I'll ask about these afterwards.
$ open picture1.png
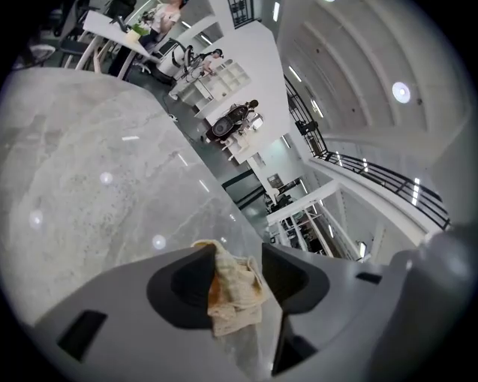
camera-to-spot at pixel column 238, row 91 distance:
2613 mm.
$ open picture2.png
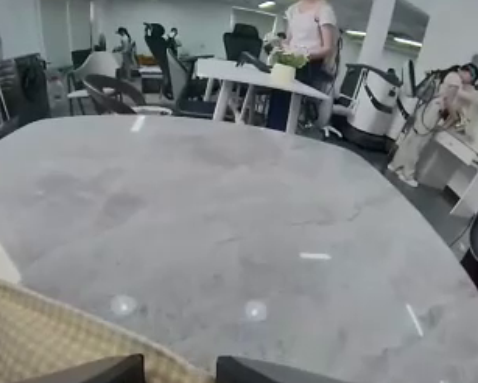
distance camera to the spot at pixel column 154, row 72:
2920 mm.
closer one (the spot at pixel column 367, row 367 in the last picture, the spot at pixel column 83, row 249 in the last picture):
The spot at pixel column 367, row 367 in the last picture.
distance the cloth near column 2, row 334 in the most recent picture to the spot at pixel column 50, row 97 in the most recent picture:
3891 mm.
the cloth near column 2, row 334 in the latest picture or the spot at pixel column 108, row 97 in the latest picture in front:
The cloth near column 2, row 334 in the latest picture.
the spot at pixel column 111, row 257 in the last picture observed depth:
137 mm.
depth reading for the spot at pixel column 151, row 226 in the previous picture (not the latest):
155 mm.
